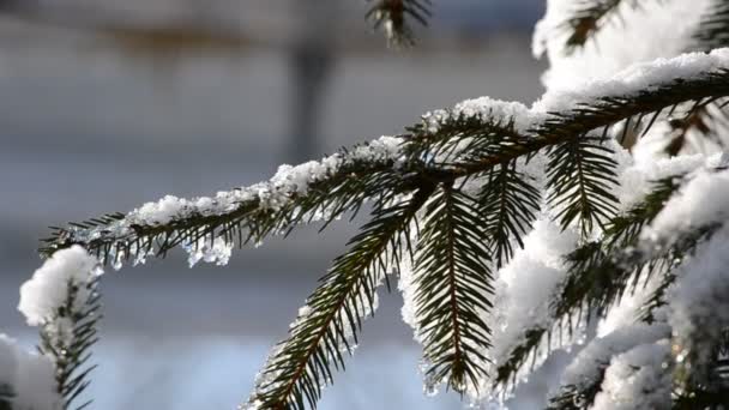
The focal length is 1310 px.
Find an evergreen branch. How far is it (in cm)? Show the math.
Location: (239, 210)
Opposite edges: (44, 253), (397, 174)
Span in pixels = √((397 - 44)² + (253 - 174)²) = 362 px
True span ≈ 13.0 cm
Depth = focal length · true span / span in pixels = 1310 · 13.0 / 362 = 47.0 cm
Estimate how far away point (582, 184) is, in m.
0.478
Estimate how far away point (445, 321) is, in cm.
48.0
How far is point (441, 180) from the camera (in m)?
0.478
